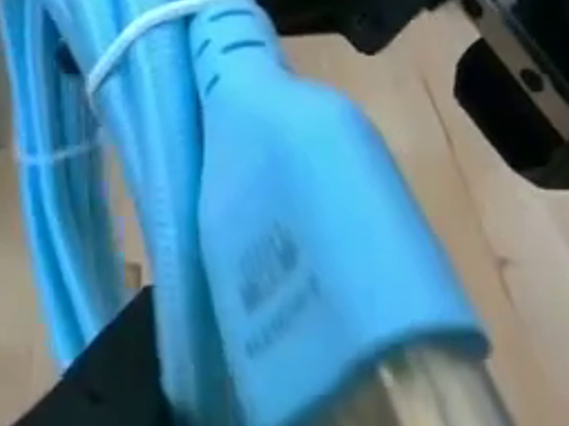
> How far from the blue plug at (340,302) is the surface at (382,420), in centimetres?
1.0 centimetres
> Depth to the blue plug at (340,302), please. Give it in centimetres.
6.2 centimetres
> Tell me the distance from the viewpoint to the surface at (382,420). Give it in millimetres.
58 millimetres
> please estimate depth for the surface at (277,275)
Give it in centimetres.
6.9 centimetres
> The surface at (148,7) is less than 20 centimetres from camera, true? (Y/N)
Y
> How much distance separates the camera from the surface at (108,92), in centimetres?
9.1 centimetres
